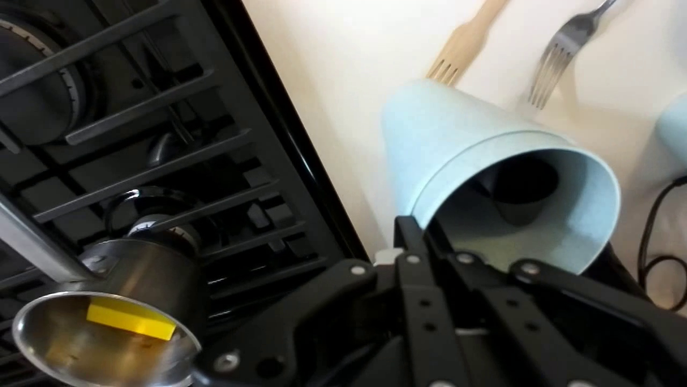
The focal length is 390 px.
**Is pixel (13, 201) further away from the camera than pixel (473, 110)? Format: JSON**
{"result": true}

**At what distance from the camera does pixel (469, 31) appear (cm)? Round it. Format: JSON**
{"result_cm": 30}

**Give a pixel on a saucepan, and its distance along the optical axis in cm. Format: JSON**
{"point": [155, 269], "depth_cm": 34}

